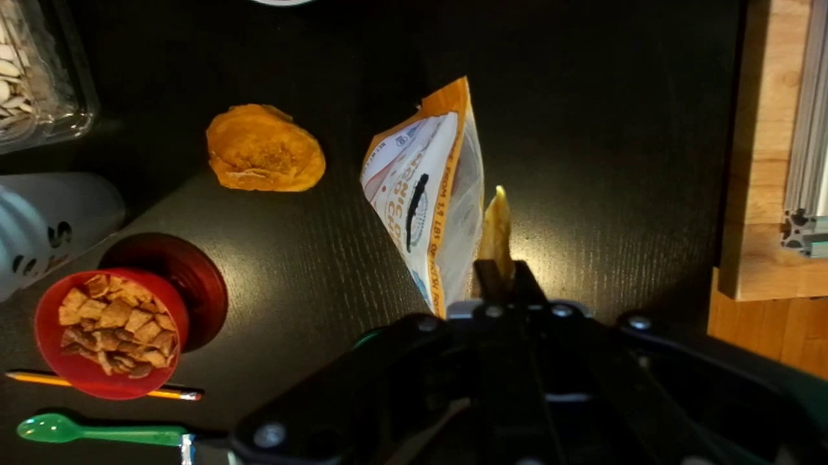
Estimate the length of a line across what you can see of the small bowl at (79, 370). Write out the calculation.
Physical span ≈ 13.0 cm
Edges: (35, 333), (187, 333)
Span in pixels = 187 − 35 = 152 px
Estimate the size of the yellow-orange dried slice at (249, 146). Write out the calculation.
Physical span ≈ 9.6 cm
Edges: (208, 145), (321, 149)
Span in pixels = √((321 − 208)² + (149 − 145)²) = 113 px
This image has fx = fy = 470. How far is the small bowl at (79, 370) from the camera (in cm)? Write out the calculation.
Depth = focal length × physical span / span in pixels = 470 × 13.0 / 152 = 40.2 cm
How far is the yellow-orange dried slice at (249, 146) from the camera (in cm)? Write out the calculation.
Depth = focal length × physical span / span in pixels = 470 × 9.6 / 113 = 39.9 cm
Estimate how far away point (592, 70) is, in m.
0.39
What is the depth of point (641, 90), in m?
0.39
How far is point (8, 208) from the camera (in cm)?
29.7
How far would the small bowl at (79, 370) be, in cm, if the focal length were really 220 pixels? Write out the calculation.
Depth = focal length × physical span / span in pixels = 220 × 13.0 / 152 = 18.8 cm
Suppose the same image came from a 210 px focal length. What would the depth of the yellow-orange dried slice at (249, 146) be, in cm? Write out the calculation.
Depth = focal length × physical span / span in pixels = 210 × 9.6 / 113 = 17.8 cm
